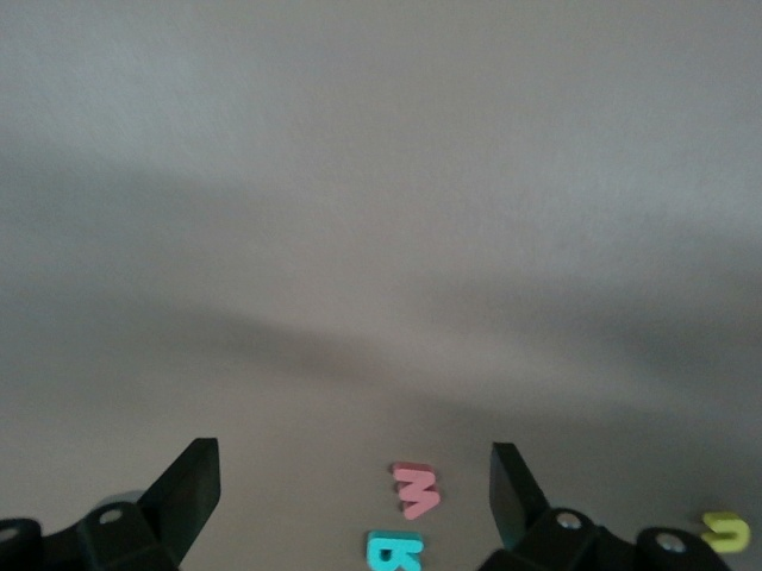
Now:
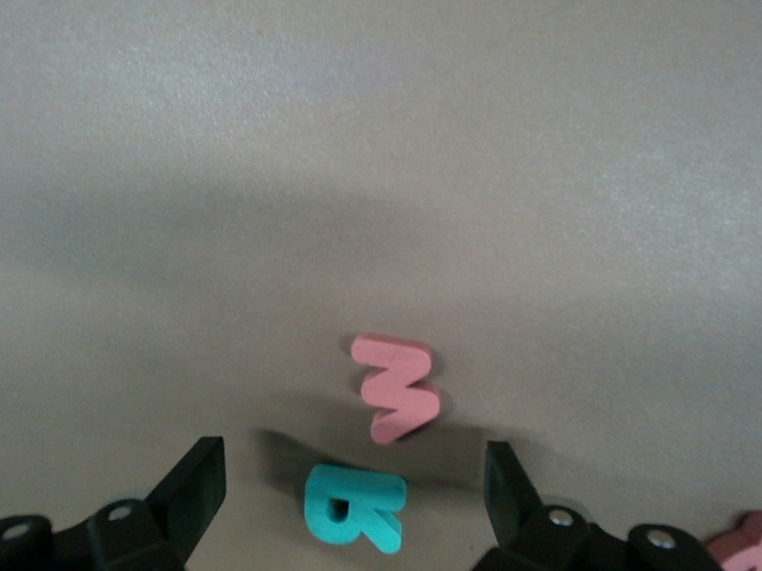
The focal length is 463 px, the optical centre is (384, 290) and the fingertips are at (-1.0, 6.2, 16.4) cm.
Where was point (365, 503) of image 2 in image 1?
[401, 550]
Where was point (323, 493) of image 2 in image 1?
[376, 546]
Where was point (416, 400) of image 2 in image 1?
[428, 496]
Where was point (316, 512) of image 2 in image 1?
[373, 557]
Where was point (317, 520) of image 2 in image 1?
[374, 561]
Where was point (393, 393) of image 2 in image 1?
[415, 494]
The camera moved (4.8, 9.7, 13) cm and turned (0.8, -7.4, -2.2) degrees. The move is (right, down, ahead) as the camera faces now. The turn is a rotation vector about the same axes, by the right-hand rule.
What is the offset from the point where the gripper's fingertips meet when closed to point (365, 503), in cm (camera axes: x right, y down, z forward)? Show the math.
Match in image 1: (401, 550)
Lens distortion: small
Corrected for the turn = (401, 550) rotated by (-0.8, 7.4, 2.2) degrees = (451, 563)
Parallax in x = 451 - 365 = 86 px
Pixels from centre = 451 - 384 = 67 px
Depth = (focal length * move right - pixels from centre * move ahead) / parallax = (463 * 4.8 - 67 * 13) / 86 = (2222.4 - 871) / 86 = 1351.4 / 86 = 15.7 cm
Right of the camera = (x - centre x) * depth / focal length = (365 - 384) * 15.7 / 463 = -0.6 cm
Down from the camera = (y - centre y) * depth / focal length = (503 - 290) * 15.7 / 463 = 7.2 cm
Offset = (right, down, depth) - fingertips = (-0.6, 7.2, 15.7) - (-1.0, 6.2, 16.4) = (0.4, 1.0, -0.7) cm
Between the fingers? maybe
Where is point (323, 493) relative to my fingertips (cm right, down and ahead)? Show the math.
Match in image 1: (376, 546)
Lens distortion: small
Corrected for the turn = (376, 546) rotated by (-0.8, 7.4, 2.2) degrees = (426, 556)
Parallax in x = 426 - 323 = 103 px
Pixels from centre = 426 - 384 = 42 px
Depth = (focal length * move right - pixels from centre * move ahead) / parallax = (463 * 4.8 - 42 * 13) / 103 = (2222.4 - 546) / 103 = 1676.4 / 103 = 16.3 cm
Right of the camera = (x - centre x) * depth / focal length = (323 - 384) * 16.3 / 463 = -2.1 cm
Down from the camera = (y - centre y) * depth / focal length = (493 - 290) * 16.3 / 463 = 7.1 cm
Offset = (right, down, depth) - fingertips = (-2.1, 7.1, 16.3) - (-1.0, 6.2, 16.4) = (-1.1, 0.9, -0.1) cm
Between the fingers? yes
